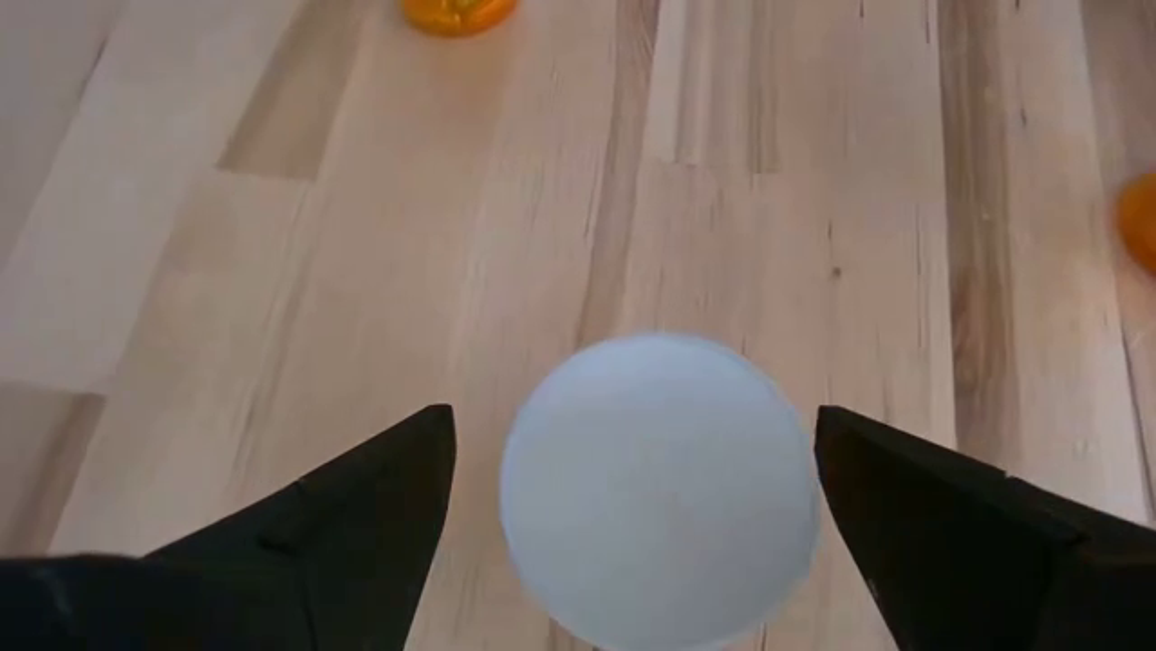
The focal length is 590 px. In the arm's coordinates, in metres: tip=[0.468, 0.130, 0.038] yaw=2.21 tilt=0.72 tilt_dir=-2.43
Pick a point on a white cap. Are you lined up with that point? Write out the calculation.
White cap: pixel (658, 487)
Where the gripper would land if lowered straight down: (646, 424)
Offset right in the image: about 0.001 m
Offset up in the image: about -0.013 m
Image right, in the arm's axes = (cos(yaw), sin(yaw)) = (cos(2.21), sin(2.21)) = (-0.597, 0.803)
Image up, in the arm's axes = (-sin(yaw), cos(yaw)) = (-0.803, -0.597)
Move = offset right * image right + offset up * image up = 0.001 * (-0.597, 0.803) + (-0.013) * (-0.803, -0.597) = (0.010, 0.009) m
Target = tip + move = (0.468, 0.130) + (0.010, 0.009) = (0.478, 0.139) m
Distance to move = sqrt(0.010^2 + 0.009^2) = 0.013 m
Lined up (within 0.02 m)? 0.013 < 0.02, so yes
